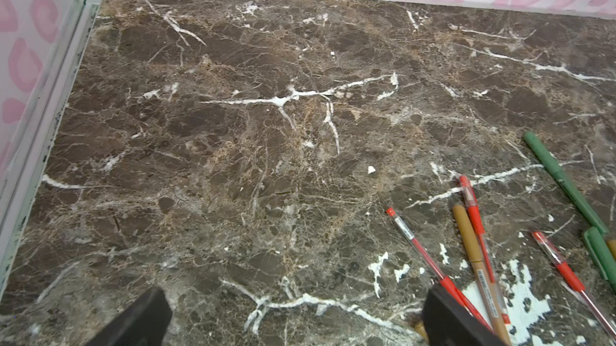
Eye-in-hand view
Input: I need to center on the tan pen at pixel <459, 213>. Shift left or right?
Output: right
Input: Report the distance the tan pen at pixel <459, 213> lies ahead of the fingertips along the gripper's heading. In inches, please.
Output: 7.3 inches
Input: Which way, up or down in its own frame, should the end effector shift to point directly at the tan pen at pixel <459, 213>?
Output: down
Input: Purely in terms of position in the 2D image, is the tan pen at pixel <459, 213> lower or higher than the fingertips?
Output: higher
